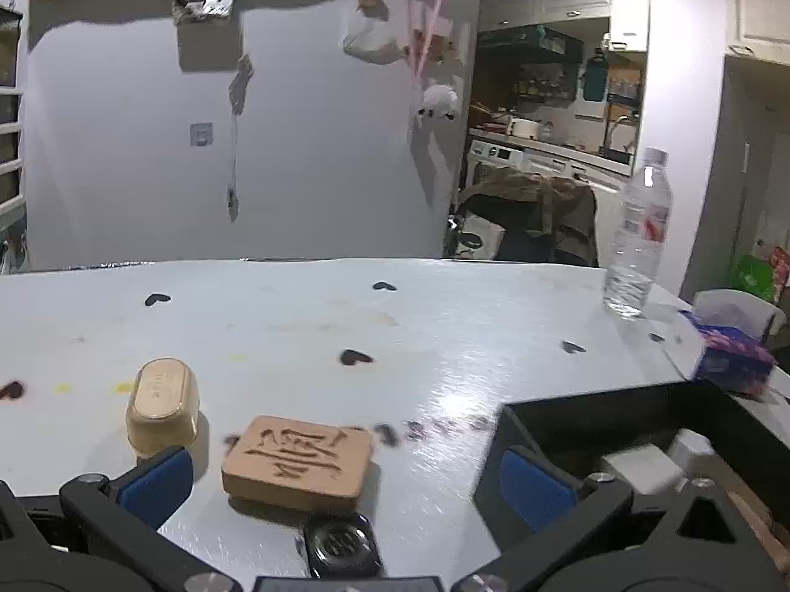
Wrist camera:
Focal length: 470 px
**Question:** Need to know the nearer one: the white table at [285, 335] or the black box.
A. the black box
B. the white table
**Answer:** A. the black box

**Question:** Distance, the carved wooden block at [298, 464] to the black box at [661, 435]?
A. 47.6 cm
B. 167.6 cm
C. 25.4 cm
D. 89.3 cm
**Answer:** C. 25.4 cm

**Question:** Any idea how wide the carved wooden block is?
A. 49.9 cm
B. 7.6 cm
C. 26.7 cm
D. 14.2 cm
**Answer:** B. 7.6 cm

**Question:** How far away from the viewer does the beige oblong case sit?
A. 43.1 cm
B. 24.9 cm
C. 74.7 cm
D. 129.5 cm
**Answer:** B. 24.9 cm

**Question:** How far off is the carved wooden block from whoever took this picture?
A. 15.3 cm
B. 24.3 cm
C. 9.6 cm
**Answer:** B. 24.3 cm

